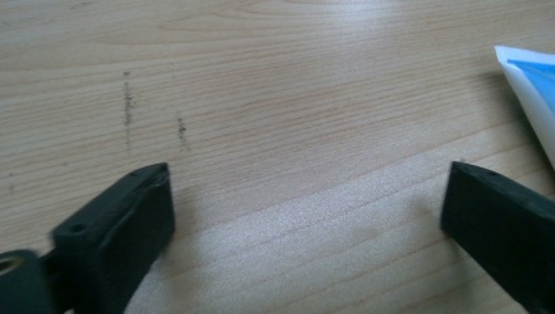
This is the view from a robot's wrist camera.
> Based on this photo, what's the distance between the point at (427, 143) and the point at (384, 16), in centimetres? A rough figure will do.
I get 7 cm.
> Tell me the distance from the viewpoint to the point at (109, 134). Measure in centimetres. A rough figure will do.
About 11 cm from the camera.
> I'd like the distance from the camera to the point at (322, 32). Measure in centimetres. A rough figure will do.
The camera is 14 cm from the point at (322, 32).
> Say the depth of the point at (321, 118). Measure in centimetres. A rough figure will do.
Around 12 cm.
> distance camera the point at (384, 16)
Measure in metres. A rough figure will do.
It's roughly 0.14 m from the lens.
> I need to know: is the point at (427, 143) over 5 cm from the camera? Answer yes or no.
yes
